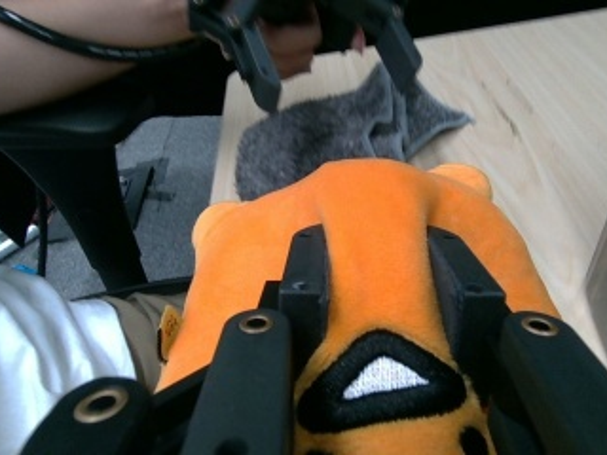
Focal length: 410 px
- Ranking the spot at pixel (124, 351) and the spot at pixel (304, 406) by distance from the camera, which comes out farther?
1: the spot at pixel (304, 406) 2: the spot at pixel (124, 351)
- 2: the spot at pixel (124, 351)
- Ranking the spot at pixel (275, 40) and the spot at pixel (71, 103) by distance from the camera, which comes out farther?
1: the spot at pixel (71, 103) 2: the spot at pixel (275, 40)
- 1: the spot at pixel (71, 103)
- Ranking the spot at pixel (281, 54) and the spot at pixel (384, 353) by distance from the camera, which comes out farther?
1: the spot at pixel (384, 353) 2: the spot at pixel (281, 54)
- 2: the spot at pixel (281, 54)
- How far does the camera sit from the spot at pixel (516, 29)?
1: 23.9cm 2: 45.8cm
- 2: 45.8cm
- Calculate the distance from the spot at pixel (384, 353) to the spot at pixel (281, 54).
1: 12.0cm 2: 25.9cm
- 2: 25.9cm
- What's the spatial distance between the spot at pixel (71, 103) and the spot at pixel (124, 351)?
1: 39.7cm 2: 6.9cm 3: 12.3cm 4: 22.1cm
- 4: 22.1cm
